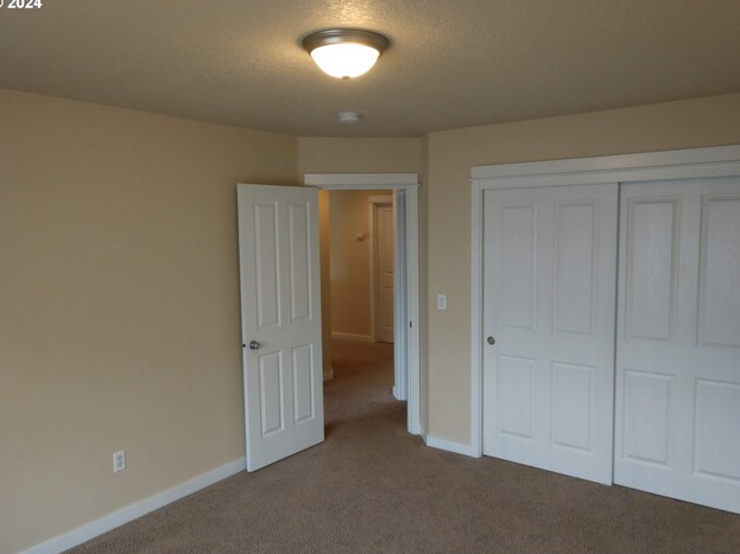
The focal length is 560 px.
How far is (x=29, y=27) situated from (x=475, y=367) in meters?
3.26

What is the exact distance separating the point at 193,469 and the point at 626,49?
3.37 meters

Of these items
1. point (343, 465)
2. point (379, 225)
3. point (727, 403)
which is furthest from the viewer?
point (379, 225)

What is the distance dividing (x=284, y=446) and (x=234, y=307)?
1108 mm

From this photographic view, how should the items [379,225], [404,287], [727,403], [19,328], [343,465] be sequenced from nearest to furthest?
[19,328]
[727,403]
[343,465]
[404,287]
[379,225]

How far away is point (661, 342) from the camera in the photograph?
11.2 ft

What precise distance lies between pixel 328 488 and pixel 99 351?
5.46 feet

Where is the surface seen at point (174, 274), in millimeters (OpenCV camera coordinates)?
(-1218, -15, 3457)

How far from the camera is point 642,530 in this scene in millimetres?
3082

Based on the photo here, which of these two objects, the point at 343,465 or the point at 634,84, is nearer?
the point at 634,84

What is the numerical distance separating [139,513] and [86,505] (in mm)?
350

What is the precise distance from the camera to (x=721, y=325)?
10.5 ft

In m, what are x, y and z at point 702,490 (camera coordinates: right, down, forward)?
(1.99, 1.28, 3.34)

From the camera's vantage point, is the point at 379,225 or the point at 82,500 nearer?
the point at 82,500

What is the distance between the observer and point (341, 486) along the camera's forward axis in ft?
12.0

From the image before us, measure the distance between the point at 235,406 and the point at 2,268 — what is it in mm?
1759

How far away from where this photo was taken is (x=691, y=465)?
11.0 ft

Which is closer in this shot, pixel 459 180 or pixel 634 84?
pixel 634 84

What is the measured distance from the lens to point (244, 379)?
3867mm

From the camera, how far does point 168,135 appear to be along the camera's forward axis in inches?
134

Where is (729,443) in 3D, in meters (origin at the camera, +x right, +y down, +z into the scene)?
(2.09, 0.96, 3.23)

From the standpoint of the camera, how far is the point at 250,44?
6.85 feet

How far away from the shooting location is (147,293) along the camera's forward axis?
332 centimetres
